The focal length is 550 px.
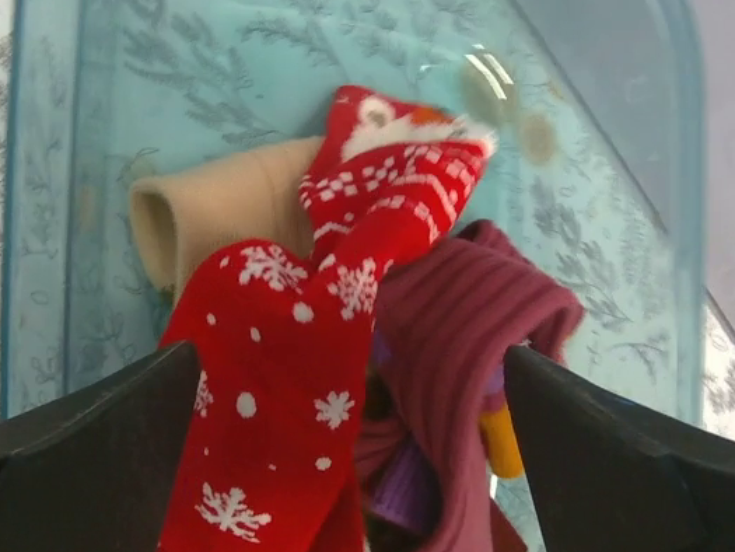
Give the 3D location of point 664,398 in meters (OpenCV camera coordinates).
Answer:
(0.189, 0.078, 0.349)

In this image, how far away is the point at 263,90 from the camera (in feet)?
0.752

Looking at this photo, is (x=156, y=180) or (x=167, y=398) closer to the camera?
(x=167, y=398)

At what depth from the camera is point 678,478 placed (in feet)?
0.229

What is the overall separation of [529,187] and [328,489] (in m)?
0.203

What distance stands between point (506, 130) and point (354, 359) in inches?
7.40

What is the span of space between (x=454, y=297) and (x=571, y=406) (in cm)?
8.5

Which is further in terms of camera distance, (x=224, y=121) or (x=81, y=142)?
(x=224, y=121)

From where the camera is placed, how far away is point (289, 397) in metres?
0.152

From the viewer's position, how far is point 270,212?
19.2 cm

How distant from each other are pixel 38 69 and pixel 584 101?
27.3 cm

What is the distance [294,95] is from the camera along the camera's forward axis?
23.5 cm

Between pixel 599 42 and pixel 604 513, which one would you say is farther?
pixel 599 42

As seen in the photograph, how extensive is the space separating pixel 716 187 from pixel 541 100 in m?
0.123

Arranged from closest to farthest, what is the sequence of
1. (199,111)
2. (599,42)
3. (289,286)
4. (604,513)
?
(604,513)
(289,286)
(199,111)
(599,42)

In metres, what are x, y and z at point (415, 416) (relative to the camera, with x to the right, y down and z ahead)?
(0.016, 0.047, 0.181)

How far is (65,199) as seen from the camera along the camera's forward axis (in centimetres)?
19.4

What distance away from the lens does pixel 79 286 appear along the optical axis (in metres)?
0.195

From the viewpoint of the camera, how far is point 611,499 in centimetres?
8.7

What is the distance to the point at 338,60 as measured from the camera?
0.807ft

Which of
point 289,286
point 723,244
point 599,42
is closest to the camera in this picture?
point 289,286

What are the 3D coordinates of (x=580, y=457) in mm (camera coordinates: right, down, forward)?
(39, 33, 99)

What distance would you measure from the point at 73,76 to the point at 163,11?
1.70 inches
